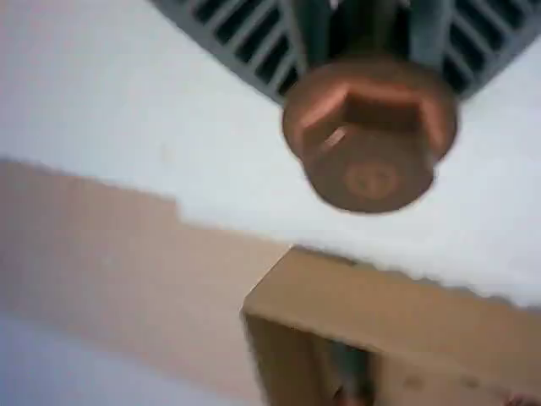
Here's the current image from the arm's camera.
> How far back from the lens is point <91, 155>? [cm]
27.7 centimetres
